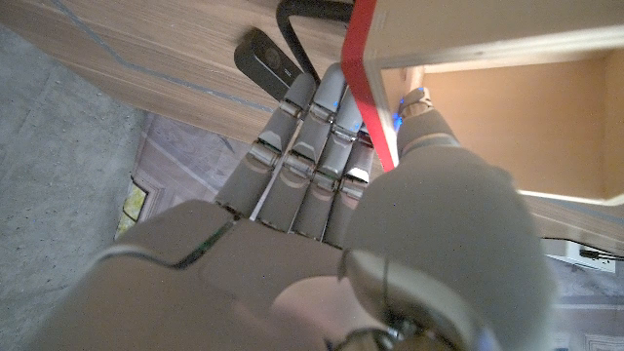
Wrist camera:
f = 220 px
Q1. Figure out whether point x=406, y=26 or point x=569, y=247 is nearer the camera. Use a full sentence.
A1. Of point x=569, y=247 and point x=406, y=26, the shallower in depth is point x=406, y=26.

Q2. Estimate how far from the lens point x=306, y=36 is. Roughly is fine. Tell me briefly.
A2. From the lens, point x=306, y=36 is about 22 cm away.

Q3. Which is nearer to us in this shot, point x=505, y=97 or point x=430, y=132? Use a full sentence.
A3. In this photo, of point x=505, y=97 and point x=430, y=132, the one closer to the camera is point x=430, y=132.

Q4. Of the two, point x=522, y=75 and point x=167, y=191, which one is farther back? Use a full sentence.
A4. Of the pair point x=522, y=75 and point x=167, y=191, the one farther out is point x=167, y=191.

Q5. How far is it from point x=505, y=97 over to point x=430, y=132? Roughly is fine. Tell me briefly.
A5. Point x=505, y=97 and point x=430, y=132 sit about 12 cm from each other.

